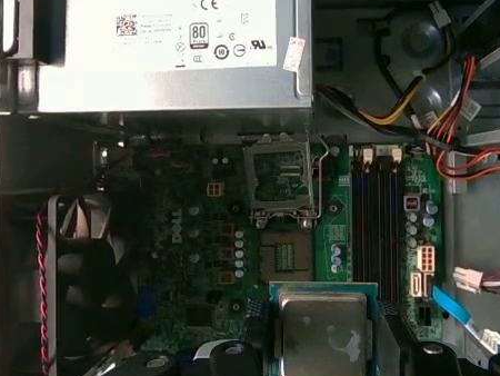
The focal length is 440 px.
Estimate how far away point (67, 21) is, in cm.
20.5
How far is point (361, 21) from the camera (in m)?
0.349
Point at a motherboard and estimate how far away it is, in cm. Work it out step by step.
Location: (241, 219)
Edge pixels: (146, 252), (442, 234)
Apparent size = √((442 - 146)² + (252 - 234)²) = 297 px
True size ≈ 22.7 cm
Distance = focal length · true size / apparent size = 440 · 22.7 / 297 = 33.6 cm
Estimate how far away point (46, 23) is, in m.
0.201
